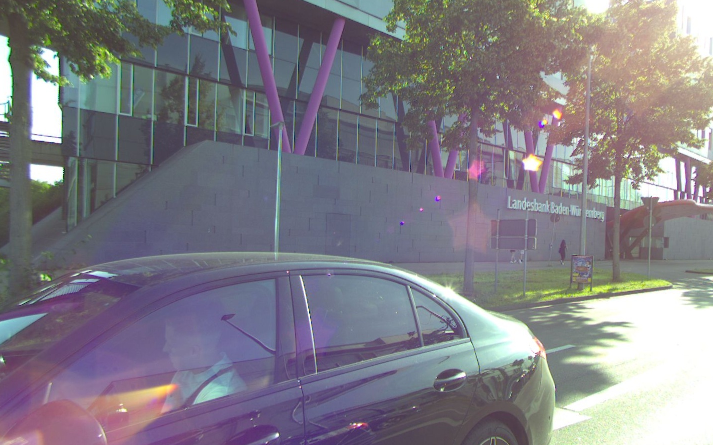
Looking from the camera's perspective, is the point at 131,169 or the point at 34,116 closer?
the point at 34,116

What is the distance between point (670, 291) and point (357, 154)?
16292 mm

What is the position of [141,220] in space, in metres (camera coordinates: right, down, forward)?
(-7.98, -0.07, 18.45)

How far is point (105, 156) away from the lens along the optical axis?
19908 mm

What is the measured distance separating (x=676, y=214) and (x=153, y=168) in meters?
49.4

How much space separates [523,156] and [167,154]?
1025 inches

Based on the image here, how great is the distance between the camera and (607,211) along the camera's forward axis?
141ft

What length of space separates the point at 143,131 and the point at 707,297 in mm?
21204

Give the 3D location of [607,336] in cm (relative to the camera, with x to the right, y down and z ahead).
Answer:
(423, 185, 825)

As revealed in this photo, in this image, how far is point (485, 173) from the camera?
113 ft

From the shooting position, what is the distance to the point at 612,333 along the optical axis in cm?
859

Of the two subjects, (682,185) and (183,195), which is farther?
(682,185)

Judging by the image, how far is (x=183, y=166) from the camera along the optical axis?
19445mm

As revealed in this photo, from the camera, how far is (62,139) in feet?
62.3

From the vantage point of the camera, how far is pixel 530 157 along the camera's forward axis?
36.1m

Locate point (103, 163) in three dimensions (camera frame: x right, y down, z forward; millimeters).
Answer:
(-11143, -2473, 22029)

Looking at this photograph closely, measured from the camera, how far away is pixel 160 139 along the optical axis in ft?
69.5

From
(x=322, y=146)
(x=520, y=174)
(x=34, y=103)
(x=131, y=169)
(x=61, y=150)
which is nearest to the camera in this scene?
(x=34, y=103)

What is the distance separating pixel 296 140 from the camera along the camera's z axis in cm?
2322

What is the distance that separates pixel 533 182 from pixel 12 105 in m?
34.3

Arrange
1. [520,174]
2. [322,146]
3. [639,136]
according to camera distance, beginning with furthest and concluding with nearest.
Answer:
[520,174], [322,146], [639,136]

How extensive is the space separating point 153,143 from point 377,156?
1235 centimetres

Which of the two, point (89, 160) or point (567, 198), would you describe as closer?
point (89, 160)
